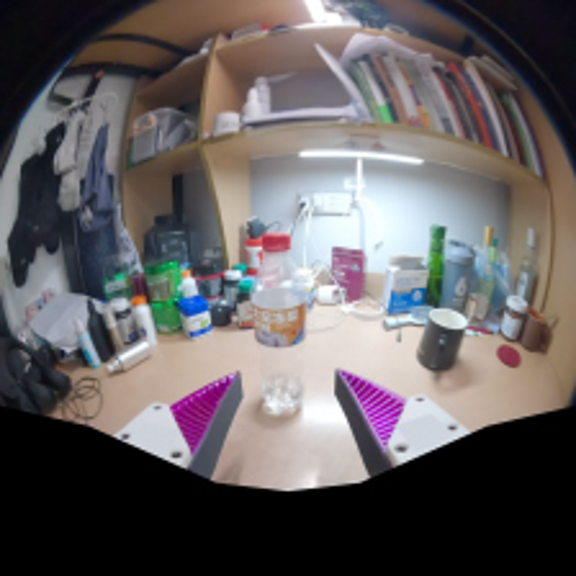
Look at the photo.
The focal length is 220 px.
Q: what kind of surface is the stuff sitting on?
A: It's all on a light wood-coloured desk with shelves above it.
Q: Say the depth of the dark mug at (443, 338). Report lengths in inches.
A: about 13 inches
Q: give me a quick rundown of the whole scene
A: A gripper with two purple-lined fingers is facing a clear bottle with a red cap. Behind it are lots of small bottles, boxes and a dark mug, with a lit strip light overhead. Books line the upper shelf and clothes hang on the left.
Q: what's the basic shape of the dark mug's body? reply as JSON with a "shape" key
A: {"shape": "cylinder"}
